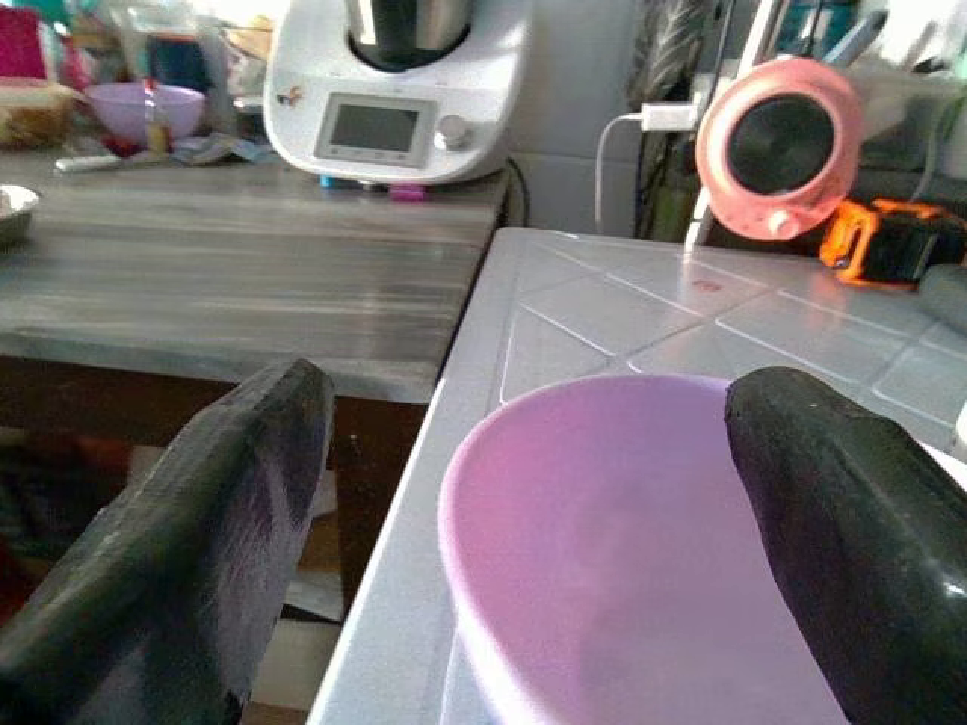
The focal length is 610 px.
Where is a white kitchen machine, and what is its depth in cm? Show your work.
Position in the image: (390, 91)
Endpoints: (265, 92), (517, 92)
Size in the image = 517 − 265 = 252 px
True size ≈ 28.5 cm
Depth = focal length × true size / size in the image = 610 × 28.5 / 252 = 69.0 cm
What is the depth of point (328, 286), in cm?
41.8
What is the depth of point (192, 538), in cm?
5.9
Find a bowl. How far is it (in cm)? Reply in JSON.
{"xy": [115, 101], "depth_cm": 76.8}
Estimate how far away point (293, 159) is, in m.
0.666
